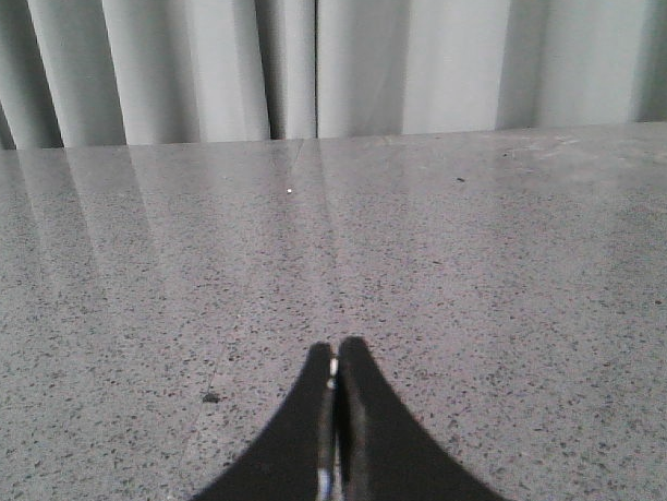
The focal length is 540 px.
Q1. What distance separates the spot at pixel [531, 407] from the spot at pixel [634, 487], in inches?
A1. about 1.9 inches

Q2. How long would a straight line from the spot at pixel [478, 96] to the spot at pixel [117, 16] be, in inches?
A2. about 17.5 inches

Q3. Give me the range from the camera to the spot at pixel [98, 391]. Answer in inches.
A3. about 10.1 inches

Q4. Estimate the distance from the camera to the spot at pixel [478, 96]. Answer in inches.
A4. about 26.1 inches

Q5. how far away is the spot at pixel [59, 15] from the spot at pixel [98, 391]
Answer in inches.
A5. about 22.5 inches

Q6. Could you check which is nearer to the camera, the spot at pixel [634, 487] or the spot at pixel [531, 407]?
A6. the spot at pixel [634, 487]

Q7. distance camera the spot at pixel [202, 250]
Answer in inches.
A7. about 15.4 inches

